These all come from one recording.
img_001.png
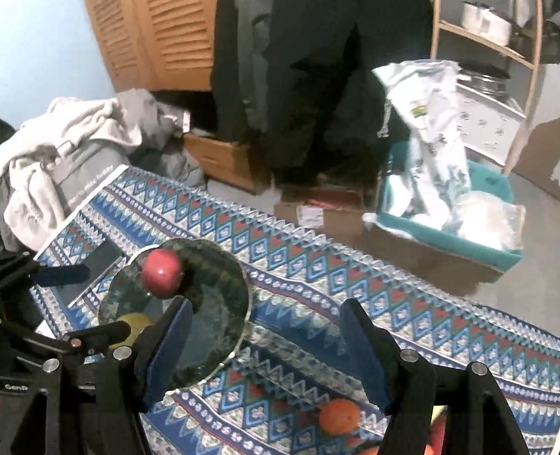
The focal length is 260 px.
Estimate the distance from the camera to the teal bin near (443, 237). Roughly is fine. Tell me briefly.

Somewhere near 43 centimeters.

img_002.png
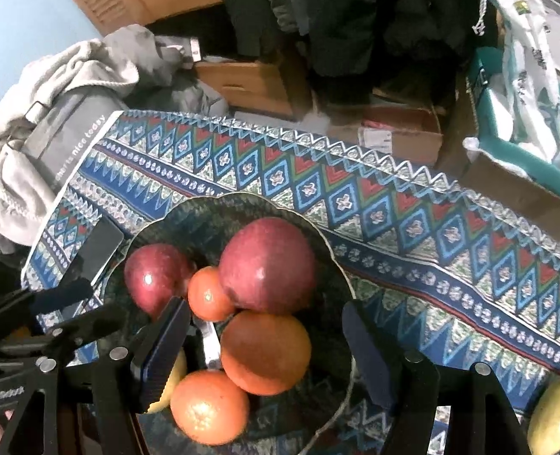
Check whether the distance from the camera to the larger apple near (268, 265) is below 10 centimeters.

No

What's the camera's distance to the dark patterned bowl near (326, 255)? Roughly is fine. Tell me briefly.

Depth: 18 centimeters.

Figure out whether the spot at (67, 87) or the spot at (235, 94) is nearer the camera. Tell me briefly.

Should be the spot at (67, 87).

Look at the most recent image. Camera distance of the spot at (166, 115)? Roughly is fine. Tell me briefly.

Roughly 34 centimeters.

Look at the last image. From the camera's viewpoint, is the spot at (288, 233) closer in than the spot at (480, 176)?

Yes

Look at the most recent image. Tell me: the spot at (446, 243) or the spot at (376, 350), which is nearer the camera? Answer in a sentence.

It's the spot at (376, 350).

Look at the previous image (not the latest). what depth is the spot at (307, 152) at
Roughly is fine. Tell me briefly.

Close to 62 centimeters.

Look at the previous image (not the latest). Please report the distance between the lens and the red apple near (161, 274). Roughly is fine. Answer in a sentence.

The red apple near (161, 274) sits about 34 centimeters away.

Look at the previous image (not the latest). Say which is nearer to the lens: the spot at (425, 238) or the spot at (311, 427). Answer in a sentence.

The spot at (311, 427) is nearer.

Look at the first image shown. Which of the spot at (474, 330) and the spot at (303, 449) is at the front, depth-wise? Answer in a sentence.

The spot at (303, 449) sits closer.

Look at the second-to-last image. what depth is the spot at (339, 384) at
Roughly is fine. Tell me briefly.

Somewhere near 28 centimeters.

